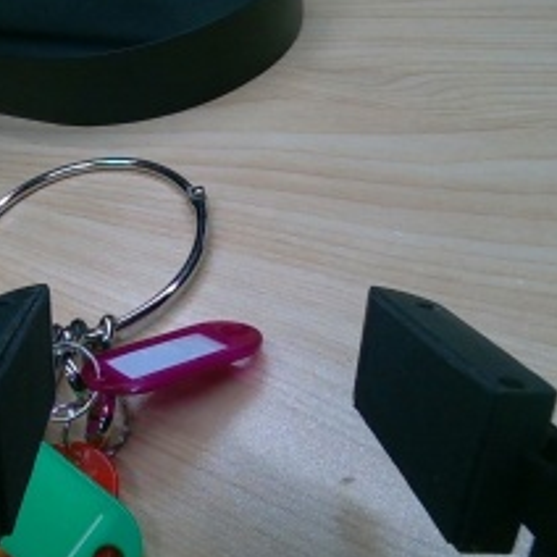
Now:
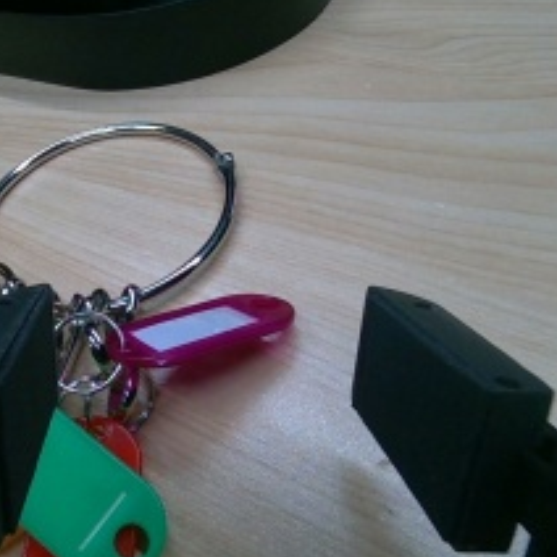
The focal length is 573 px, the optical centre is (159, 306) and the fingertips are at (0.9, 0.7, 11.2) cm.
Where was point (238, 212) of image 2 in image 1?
[210, 242]
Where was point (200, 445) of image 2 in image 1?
[174, 467]
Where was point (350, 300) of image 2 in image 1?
[316, 326]
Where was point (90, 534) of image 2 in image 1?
[69, 556]
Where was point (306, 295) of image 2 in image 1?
[273, 321]
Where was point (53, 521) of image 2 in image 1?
[33, 543]
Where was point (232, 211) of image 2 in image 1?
[204, 241]
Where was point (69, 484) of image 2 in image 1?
[48, 508]
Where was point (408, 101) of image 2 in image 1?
[369, 134]
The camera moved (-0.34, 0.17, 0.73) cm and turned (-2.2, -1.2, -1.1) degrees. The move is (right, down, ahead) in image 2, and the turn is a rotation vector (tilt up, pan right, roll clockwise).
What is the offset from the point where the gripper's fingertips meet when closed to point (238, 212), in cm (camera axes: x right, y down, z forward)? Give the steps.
In image 1: (210, 242)
Lens distortion: small
With the camera's turn undone = (210, 242) rotated by (2.2, 1.2, 1.1) degrees = (224, 221)
Parallax in x = 224 - 238 = -14 px
Pixels from centre = 224 - 159 = 65 px
Depth = (focal length · move right - pixels from centre · move ahead) / parallax = (573 · (-0.34) - 65 · 0.73) / (-14) = (-194.82 - 47.45) / (-14) = -242.27 / (-14) = 17.3 cm
Right of the camera = (x - centre x) · depth / focal length = (238 - 159) · 17.3 / 573 = 2.4 cm
Down from the camera = (y - centre y) · depth / focal length = (212 - 306) · 17.3 / 573 = -2.8 cm
Offset = (right, down, depth) - fingertips = (2.4, -2.8, 17.3) - (0.9, 0.7, 11.2) = (1.5, -3.5, 6.1) cm
Between the fingers? no
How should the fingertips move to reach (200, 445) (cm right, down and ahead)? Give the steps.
In image 1: (174, 467)
Lens distortion: small
With the camera's turn undone = (174, 467) rotated by (2.2, 1.2, 1.1) degrees = (183, 444)
Parallax in x = 183 - 200 = -17 px
Pixels from centre = 183 - 159 = 24 px
Depth = (focal length · move right - pixels from centre · move ahead) / parallax = (573 · (-0.34) - 24 · 0.73) / (-17) = (-194.82 - 17.52) / (-17) = -212.34 / (-17) = 12.5 cm
Right of the camera = (x - centre x) · depth / focal length = (200 - 159) · 12.5 / 573 = 0.9 cm
Down from the camera = (y - centre y) · depth / focal length = (445 - 306) · 12.5 / 573 = 3.0 cm
Offset = (right, down, depth) - fingertips = (0.9, 3.0, 12.5) - (0.9, 0.7, 11.2) = (0.0, 2.3, 1.3) cm
Between the fingers? no
